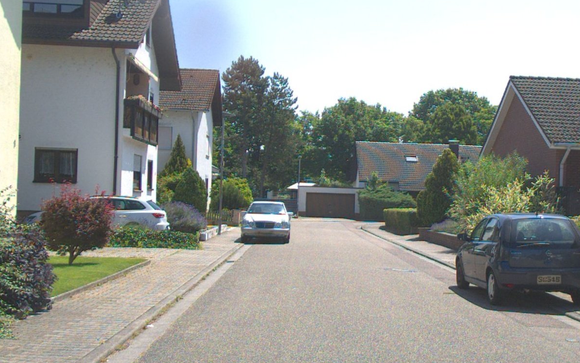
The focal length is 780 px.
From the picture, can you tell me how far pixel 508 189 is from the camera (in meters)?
25.5

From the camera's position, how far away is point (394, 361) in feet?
23.7

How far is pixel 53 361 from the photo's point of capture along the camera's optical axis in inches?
282

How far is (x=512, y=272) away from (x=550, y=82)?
20.5 metres

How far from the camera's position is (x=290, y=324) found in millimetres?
9555

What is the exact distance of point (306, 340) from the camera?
8.28 meters

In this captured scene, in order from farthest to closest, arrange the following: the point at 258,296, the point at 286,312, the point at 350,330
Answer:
the point at 258,296
the point at 286,312
the point at 350,330

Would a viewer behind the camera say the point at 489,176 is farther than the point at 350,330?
Yes

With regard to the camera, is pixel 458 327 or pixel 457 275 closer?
pixel 458 327

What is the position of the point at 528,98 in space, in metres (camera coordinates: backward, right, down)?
(-29.13, 9.03, -2.97)

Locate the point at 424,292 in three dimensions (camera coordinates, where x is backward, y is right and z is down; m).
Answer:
(-13.14, 2.28, 1.80)

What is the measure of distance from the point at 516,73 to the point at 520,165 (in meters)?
6.11

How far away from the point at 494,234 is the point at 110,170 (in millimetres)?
18211

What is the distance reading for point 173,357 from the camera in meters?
7.55

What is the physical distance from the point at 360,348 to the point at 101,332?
2887mm

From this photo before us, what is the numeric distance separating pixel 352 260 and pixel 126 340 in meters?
11.8

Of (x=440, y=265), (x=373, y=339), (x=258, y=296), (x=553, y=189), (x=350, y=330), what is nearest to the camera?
(x=373, y=339)

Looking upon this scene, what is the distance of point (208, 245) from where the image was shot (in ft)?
81.4

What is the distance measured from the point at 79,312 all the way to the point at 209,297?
2.49 metres

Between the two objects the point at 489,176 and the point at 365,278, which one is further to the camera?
the point at 489,176

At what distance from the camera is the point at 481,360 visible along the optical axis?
7418mm

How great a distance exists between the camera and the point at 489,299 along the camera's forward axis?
12558mm

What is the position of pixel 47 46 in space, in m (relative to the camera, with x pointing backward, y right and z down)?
(-28.12, -8.43, -4.49)
